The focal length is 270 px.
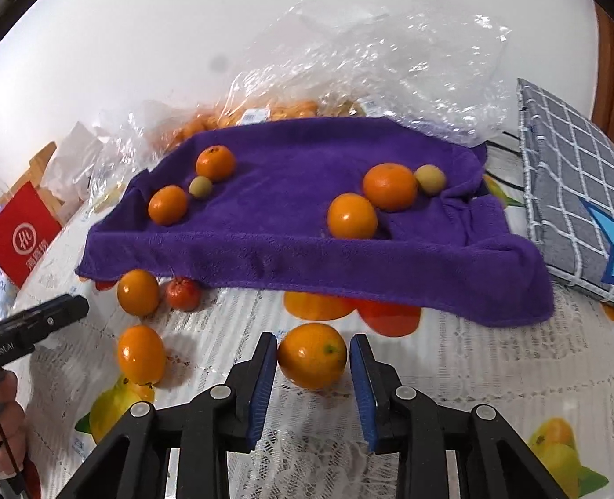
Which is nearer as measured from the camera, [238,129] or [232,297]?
[232,297]

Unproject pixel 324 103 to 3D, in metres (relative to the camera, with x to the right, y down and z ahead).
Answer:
(0.023, -0.212, 0.349)

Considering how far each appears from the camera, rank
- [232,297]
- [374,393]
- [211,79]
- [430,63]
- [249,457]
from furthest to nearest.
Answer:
[211,79] > [430,63] > [232,297] > [249,457] > [374,393]

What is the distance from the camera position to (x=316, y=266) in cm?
14.8

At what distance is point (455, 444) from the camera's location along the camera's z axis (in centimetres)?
5.5

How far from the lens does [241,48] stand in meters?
0.388

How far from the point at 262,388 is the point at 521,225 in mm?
231

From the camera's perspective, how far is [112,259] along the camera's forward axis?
19.5 cm

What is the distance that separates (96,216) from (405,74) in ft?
1.506

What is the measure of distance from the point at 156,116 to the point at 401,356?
0.471 meters

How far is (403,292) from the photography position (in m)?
0.142

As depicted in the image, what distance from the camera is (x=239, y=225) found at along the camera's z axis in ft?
0.709

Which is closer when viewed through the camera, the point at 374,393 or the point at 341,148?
the point at 374,393

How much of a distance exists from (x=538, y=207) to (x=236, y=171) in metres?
0.299

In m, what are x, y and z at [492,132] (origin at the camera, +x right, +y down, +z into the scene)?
(0.180, -0.120, 0.201)

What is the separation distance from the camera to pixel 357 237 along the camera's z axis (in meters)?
0.164

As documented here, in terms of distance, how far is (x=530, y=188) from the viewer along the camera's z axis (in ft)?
0.586

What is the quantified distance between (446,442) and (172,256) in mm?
184

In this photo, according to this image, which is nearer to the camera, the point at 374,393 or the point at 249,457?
the point at 374,393

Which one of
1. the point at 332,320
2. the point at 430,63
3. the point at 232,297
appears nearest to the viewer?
the point at 332,320

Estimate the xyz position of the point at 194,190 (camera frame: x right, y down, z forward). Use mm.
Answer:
(-110, -59, 245)

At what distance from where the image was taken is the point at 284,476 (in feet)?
0.294

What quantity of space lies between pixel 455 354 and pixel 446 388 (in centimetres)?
2.0
